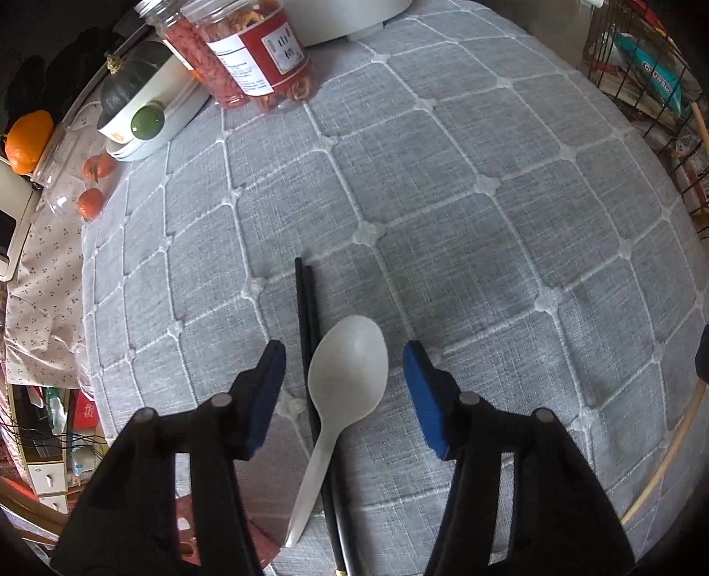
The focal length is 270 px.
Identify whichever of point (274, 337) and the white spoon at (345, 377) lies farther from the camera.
I think point (274, 337).
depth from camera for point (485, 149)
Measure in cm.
13.0 cm from the camera.
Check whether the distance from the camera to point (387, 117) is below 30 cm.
Yep.
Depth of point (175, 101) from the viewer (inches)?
Maybe 6.8 in.
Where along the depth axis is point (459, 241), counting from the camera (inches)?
It's 4.9 in away.
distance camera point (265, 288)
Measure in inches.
That's 5.8 in.
